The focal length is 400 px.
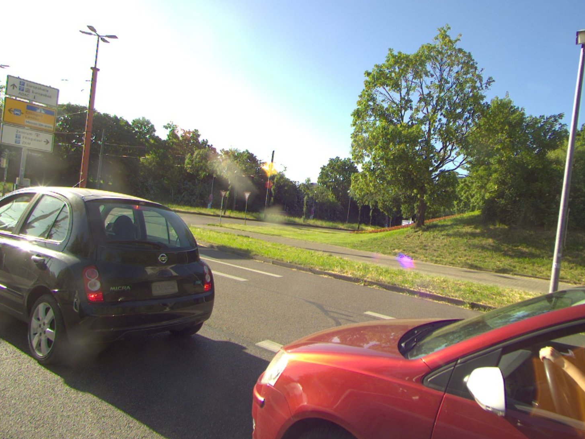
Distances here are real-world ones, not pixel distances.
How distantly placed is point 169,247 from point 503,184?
72.9 ft

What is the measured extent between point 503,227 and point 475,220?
2.24 metres

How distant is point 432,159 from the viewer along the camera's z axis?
19172 mm

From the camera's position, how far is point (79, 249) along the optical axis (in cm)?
358

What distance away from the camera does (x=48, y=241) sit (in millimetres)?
3885

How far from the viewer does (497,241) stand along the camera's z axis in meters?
18.7

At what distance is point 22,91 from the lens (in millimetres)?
20817

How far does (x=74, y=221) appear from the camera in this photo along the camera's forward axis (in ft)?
11.9

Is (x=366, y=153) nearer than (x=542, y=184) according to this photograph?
No

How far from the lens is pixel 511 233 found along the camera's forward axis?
1920 centimetres

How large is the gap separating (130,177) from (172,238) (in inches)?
2867

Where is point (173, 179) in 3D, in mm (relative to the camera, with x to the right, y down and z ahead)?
(-20924, -6746, 72036)

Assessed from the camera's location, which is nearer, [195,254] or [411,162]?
[195,254]

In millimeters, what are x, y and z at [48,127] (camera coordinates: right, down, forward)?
(-12690, -4632, 21745)

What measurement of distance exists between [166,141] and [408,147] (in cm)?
6465

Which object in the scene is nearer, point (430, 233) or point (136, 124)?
point (430, 233)

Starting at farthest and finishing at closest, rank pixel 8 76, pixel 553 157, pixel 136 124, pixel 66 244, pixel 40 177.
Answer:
pixel 136 124 → pixel 40 177 → pixel 553 157 → pixel 8 76 → pixel 66 244

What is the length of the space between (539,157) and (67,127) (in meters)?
68.3

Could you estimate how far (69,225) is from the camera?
3.86m

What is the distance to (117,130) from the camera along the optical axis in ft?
217

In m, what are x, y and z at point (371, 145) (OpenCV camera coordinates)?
(4.59, -4.08, 22.69)

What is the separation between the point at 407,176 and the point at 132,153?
57.1 m

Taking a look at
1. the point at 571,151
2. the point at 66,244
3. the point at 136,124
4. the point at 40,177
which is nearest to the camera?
the point at 66,244
